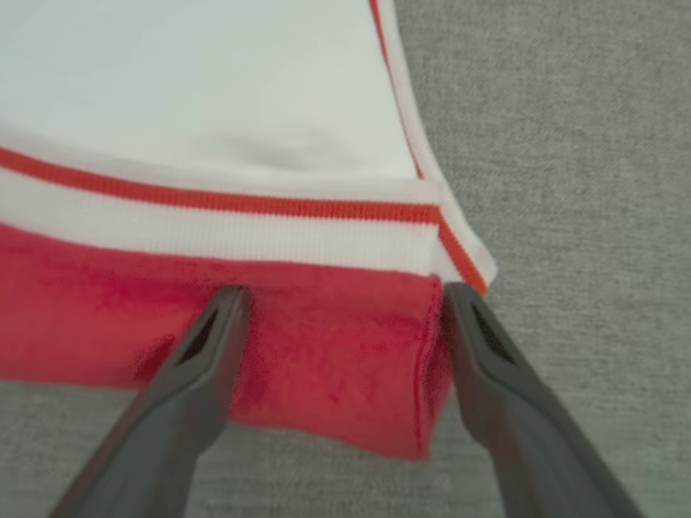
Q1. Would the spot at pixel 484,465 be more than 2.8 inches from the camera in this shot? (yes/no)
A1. yes

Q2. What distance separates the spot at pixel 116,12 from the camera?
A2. 0.111 metres

